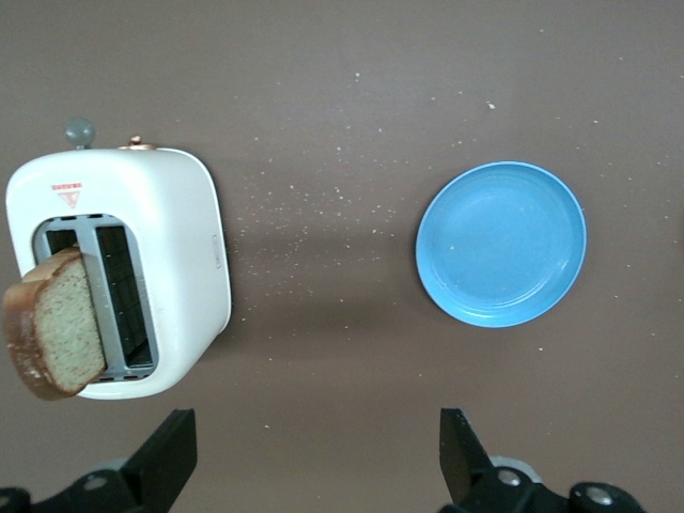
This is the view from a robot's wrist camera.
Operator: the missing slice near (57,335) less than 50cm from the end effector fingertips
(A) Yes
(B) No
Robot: A
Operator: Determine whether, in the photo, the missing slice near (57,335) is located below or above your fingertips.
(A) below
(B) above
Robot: B
